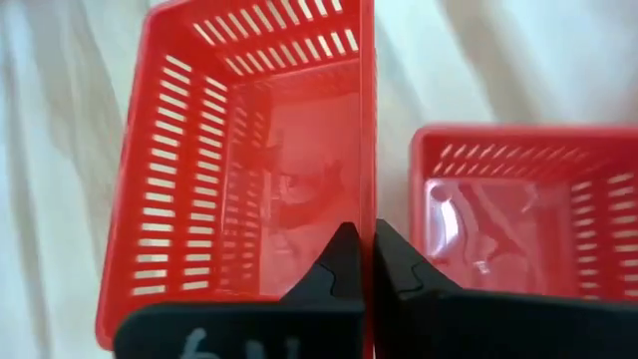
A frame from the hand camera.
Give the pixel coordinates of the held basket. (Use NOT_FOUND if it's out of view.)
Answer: (250, 161)
